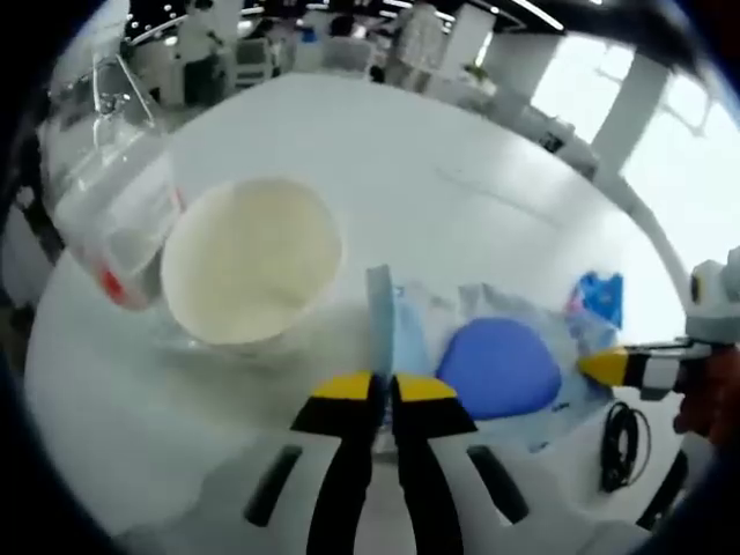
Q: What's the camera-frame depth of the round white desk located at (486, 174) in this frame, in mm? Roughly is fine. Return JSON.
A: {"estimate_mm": 357}
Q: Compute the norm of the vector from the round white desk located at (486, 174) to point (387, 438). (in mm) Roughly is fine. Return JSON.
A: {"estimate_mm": 394}
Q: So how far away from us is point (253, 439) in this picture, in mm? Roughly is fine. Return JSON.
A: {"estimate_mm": 96}
